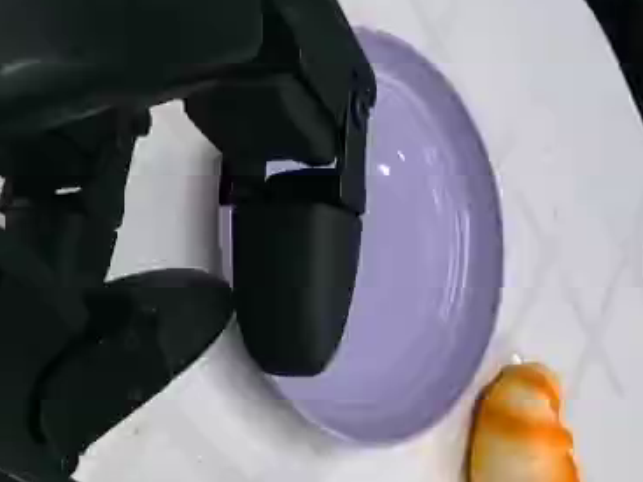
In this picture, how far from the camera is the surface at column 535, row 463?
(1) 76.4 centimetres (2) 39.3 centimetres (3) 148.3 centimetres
2
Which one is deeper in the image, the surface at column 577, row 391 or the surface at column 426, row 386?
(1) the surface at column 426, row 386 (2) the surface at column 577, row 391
2
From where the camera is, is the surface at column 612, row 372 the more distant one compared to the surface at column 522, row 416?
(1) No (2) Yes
2
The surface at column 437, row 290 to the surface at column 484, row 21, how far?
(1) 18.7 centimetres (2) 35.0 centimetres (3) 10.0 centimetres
1
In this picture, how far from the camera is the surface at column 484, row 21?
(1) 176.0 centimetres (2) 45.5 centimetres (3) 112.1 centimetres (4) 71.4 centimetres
2
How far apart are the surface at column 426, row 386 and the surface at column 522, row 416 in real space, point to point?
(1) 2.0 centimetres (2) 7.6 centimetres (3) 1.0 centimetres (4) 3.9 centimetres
2
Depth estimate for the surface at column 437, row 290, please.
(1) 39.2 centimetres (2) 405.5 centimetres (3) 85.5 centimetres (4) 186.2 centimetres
1
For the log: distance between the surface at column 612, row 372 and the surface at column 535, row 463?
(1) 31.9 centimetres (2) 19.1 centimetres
2
